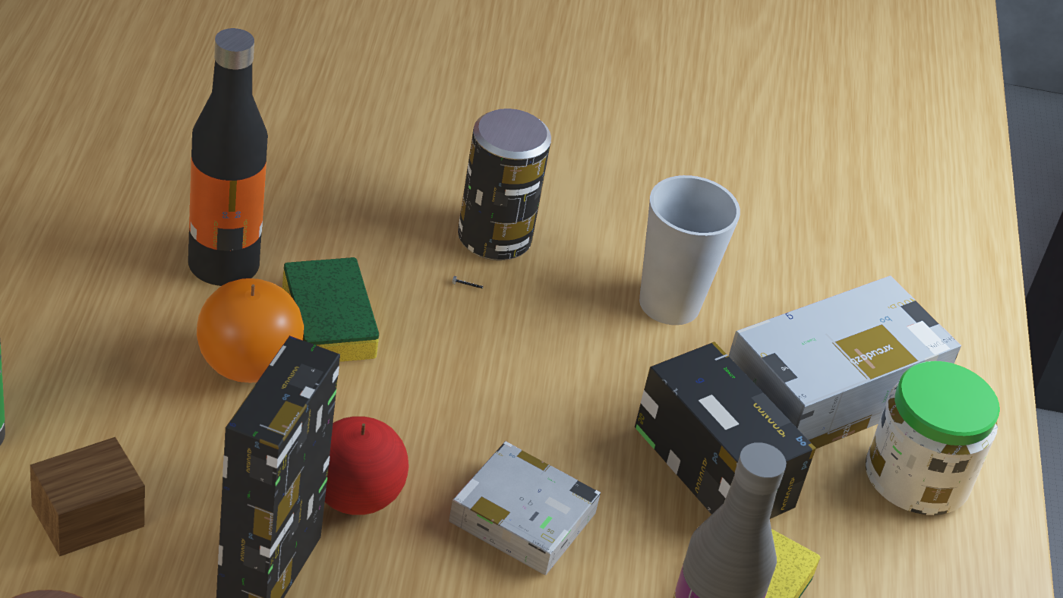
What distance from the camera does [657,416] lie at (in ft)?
5.17

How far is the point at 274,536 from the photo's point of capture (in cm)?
134.9

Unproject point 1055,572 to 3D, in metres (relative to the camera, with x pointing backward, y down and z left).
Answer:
(-2.674, 0.367, -0.702)

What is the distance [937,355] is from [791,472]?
18.9cm

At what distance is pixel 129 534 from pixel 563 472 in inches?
12.92

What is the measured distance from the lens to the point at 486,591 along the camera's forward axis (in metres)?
1.47

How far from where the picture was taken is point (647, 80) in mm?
1960

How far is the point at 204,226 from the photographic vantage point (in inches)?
63.95

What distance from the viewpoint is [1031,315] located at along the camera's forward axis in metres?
2.98

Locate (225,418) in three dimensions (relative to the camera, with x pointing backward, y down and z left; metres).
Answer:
(-1.556, 0.093, 0.238)

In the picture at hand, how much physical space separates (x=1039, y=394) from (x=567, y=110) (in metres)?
1.24

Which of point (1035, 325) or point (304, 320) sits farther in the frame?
point (1035, 325)

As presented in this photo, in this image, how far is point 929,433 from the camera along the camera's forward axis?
152.7 cm

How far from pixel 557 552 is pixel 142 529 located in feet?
1.00

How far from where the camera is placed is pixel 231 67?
1.53 m

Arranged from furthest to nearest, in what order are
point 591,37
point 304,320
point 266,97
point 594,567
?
point 591,37
point 266,97
point 304,320
point 594,567

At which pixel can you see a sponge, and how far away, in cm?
(333, 306), 162.4 cm

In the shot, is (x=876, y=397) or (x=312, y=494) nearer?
(x=312, y=494)
